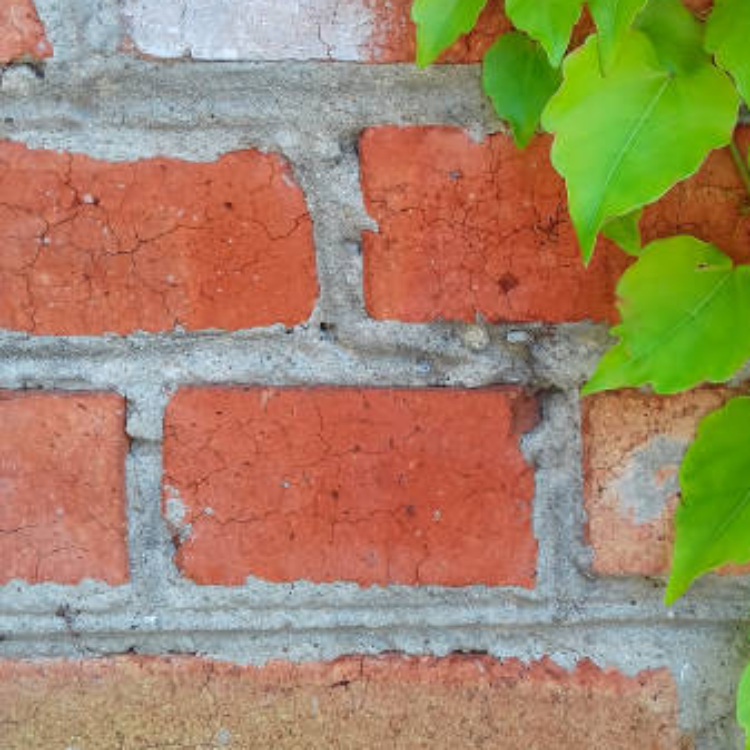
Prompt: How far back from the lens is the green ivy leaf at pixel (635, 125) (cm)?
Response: ~64.4cm

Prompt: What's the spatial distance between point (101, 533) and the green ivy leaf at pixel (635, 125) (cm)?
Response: ~24.7cm

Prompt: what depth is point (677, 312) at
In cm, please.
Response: ~67.7cm

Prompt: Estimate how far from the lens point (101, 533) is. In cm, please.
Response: ~72.3cm

